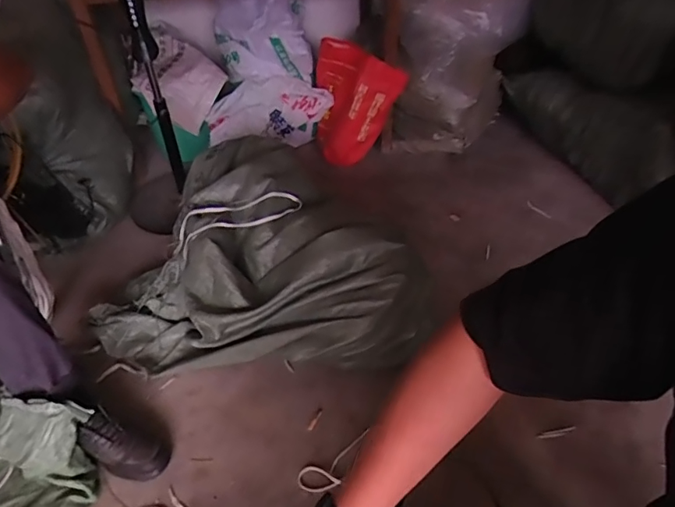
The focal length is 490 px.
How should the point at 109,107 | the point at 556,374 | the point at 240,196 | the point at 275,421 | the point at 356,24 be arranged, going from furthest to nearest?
the point at 356,24 > the point at 109,107 > the point at 240,196 > the point at 275,421 > the point at 556,374

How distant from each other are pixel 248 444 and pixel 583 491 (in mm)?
653

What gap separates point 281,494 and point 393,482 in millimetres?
611

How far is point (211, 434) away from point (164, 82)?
1251mm

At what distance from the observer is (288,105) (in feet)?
6.44

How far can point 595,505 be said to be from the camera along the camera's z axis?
2.970 feet

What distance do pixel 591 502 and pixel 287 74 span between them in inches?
69.00

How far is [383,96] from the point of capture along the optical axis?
6.269 ft

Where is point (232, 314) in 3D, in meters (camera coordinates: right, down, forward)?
(-0.219, 0.128, 1.021)

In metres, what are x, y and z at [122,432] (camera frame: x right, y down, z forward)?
(-0.432, 0.360, 0.982)

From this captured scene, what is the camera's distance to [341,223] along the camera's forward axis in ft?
3.80

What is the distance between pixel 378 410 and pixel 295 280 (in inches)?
13.82

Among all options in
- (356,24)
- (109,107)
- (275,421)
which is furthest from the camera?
(356,24)

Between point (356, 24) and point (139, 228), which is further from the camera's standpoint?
point (356, 24)

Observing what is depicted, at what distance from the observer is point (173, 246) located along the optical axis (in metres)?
1.22

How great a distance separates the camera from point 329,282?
1.02 meters

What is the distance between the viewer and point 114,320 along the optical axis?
1214mm

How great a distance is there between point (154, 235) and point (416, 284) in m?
0.94

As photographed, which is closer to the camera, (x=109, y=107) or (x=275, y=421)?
(x=275, y=421)

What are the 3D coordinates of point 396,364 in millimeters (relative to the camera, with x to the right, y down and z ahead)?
(136, 256, 1128)

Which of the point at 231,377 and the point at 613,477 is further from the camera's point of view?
the point at 231,377

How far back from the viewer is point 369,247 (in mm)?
1012

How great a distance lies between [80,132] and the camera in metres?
1.52
